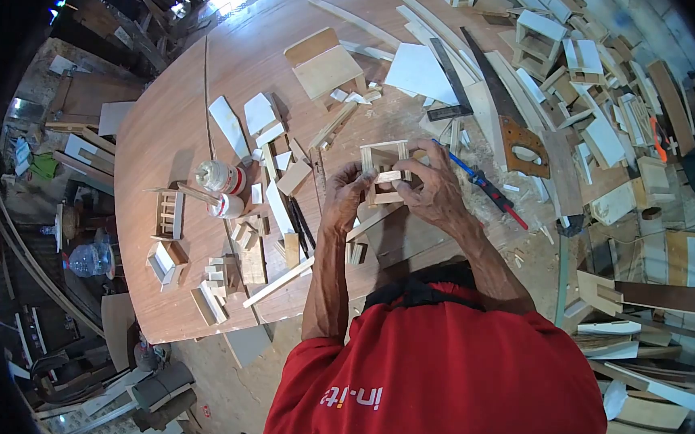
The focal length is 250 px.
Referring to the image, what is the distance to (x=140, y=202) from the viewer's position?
32.41 inches

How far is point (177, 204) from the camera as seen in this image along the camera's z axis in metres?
0.681

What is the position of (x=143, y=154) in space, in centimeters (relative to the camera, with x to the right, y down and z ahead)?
(-93.4, -29.8, 81.9)

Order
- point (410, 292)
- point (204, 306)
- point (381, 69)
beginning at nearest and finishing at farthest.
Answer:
point (410, 292) < point (381, 69) < point (204, 306)

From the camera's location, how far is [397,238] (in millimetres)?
526

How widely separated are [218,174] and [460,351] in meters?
0.589

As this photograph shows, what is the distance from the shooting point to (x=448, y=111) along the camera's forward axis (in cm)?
51.4

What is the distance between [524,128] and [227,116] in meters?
0.826

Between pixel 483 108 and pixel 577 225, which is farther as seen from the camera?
pixel 577 225

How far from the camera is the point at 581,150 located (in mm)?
413

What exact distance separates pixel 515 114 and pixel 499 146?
0.094 metres

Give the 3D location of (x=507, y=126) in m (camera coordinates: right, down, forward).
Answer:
(0.355, -0.211, 0.447)

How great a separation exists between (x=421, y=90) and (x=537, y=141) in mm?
304

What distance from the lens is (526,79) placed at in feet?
1.528

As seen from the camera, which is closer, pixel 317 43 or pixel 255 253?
pixel 317 43

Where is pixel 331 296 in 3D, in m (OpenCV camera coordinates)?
(-0.027, 0.129, 0.390)

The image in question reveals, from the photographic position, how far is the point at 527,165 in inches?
16.80

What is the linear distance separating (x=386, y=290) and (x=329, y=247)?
15.4 cm

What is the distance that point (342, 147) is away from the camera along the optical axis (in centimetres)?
58.2

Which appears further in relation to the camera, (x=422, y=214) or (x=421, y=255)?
(x=421, y=255)

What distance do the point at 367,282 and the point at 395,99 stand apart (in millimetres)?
448

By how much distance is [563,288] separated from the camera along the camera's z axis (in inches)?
41.19

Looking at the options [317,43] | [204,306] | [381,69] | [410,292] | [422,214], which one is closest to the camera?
[422,214]
